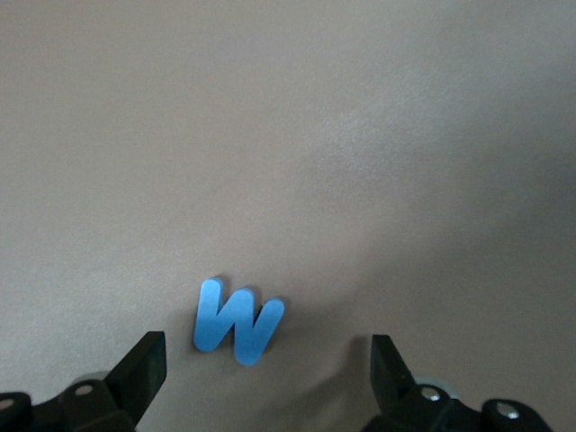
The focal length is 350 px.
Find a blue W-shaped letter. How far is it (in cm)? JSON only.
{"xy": [217, 319], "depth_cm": 15.5}
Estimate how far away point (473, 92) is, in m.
0.165
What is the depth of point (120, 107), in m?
0.166
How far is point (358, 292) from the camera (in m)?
0.162
